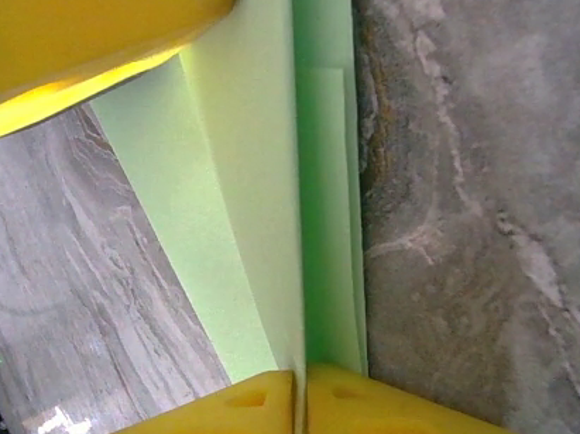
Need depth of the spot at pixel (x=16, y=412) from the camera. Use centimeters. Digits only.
32.8
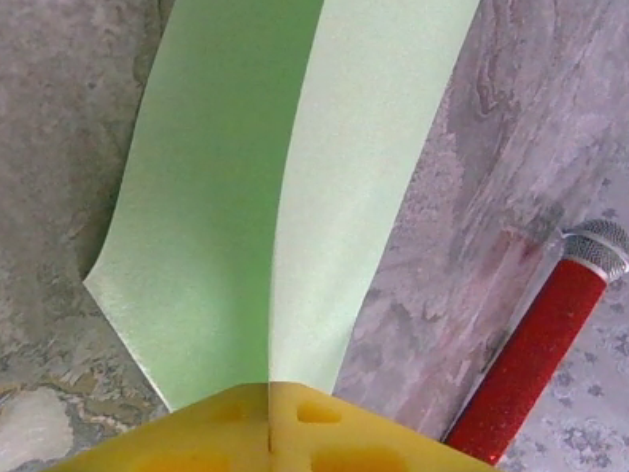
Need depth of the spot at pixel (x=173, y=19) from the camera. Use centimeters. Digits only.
8.1
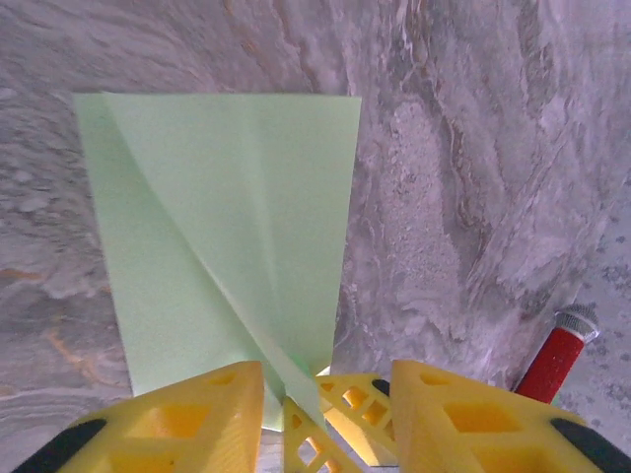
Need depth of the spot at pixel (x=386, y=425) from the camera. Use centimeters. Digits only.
17.2
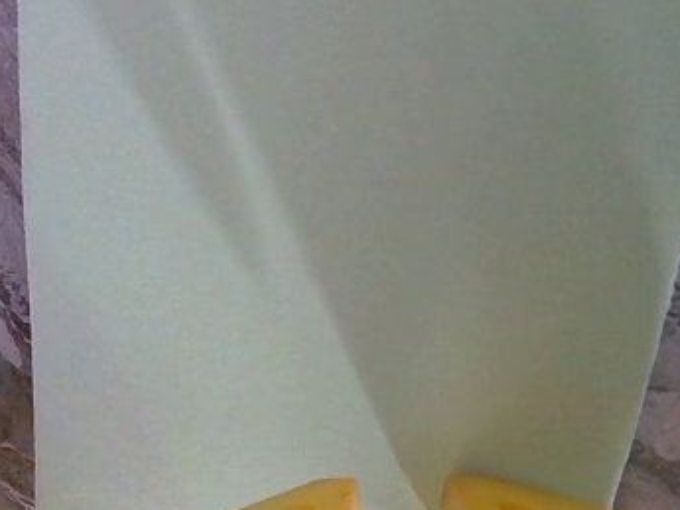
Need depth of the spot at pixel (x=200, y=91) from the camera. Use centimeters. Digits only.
9.8
